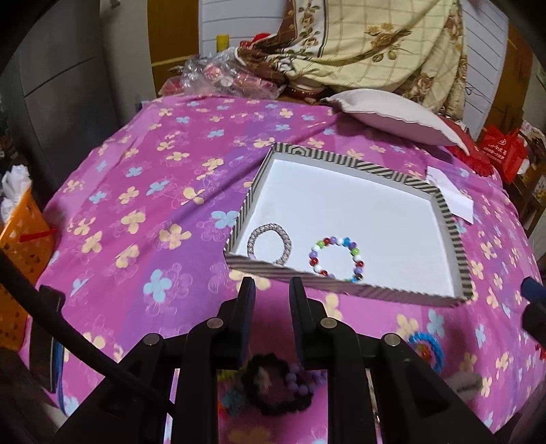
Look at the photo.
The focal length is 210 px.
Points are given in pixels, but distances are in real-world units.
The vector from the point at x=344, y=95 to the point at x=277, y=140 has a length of 30.9 centimeters.
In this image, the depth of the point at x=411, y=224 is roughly 29.1 centimeters.
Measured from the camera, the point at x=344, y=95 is 50.6 centimeters away.
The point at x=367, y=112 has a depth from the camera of 38.1 centimeters.
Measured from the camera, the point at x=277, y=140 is 40.8 centimeters away.
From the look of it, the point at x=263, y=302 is 21.2 centimeters from the camera.
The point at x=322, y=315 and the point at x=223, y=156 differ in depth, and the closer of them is the point at x=322, y=315.
